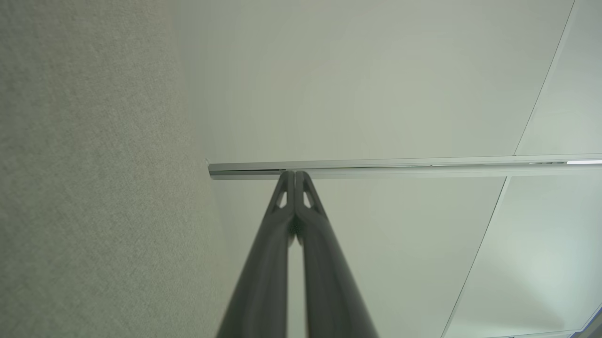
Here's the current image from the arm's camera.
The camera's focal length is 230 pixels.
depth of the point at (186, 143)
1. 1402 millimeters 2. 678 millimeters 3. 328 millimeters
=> 3
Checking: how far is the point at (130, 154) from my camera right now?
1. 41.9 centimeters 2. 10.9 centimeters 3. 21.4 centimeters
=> 3
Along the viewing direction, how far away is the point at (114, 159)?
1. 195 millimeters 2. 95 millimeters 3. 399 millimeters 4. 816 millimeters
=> 1
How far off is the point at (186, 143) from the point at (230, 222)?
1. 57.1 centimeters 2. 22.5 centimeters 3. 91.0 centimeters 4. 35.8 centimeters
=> 1
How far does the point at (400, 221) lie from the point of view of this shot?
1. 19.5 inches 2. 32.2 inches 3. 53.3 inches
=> 2
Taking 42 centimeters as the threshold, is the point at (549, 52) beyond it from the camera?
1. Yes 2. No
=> 1
